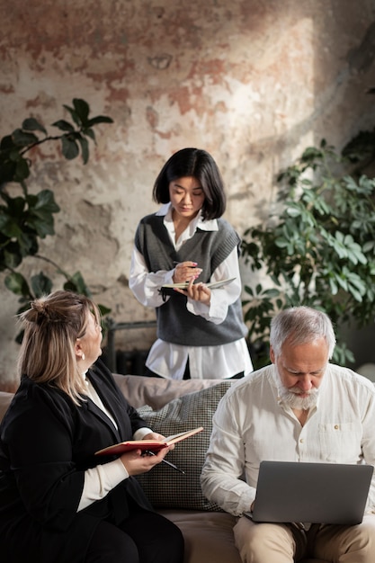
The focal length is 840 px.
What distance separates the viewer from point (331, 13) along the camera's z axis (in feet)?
16.7

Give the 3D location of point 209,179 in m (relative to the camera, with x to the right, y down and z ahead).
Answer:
(0.09, -0.41, 3.34)

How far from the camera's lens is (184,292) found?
332 cm

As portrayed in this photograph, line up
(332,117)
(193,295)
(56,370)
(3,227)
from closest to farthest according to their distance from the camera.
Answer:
1. (56,370)
2. (193,295)
3. (3,227)
4. (332,117)

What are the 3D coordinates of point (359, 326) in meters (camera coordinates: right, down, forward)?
(1.02, 0.27, 4.98)

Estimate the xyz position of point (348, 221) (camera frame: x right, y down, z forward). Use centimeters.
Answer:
(94, -35, 488)

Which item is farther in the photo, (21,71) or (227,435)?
(21,71)

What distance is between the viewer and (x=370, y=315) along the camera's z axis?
4859 mm

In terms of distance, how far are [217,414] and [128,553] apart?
20.6 inches

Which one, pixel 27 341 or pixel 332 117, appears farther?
pixel 332 117

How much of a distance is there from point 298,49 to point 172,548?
3393mm

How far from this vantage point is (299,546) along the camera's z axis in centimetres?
254

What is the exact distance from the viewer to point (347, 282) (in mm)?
4641

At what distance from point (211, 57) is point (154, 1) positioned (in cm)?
46

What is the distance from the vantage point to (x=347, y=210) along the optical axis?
4.95 m

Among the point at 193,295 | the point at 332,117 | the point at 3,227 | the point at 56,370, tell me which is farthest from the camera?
the point at 332,117

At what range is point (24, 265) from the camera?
489 centimetres

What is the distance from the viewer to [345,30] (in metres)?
5.14

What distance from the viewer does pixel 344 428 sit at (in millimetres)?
2596

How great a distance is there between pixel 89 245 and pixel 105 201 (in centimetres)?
28

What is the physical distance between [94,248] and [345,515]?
9.35 ft

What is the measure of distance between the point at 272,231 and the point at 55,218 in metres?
1.27

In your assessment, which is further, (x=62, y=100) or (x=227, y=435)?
(x=62, y=100)
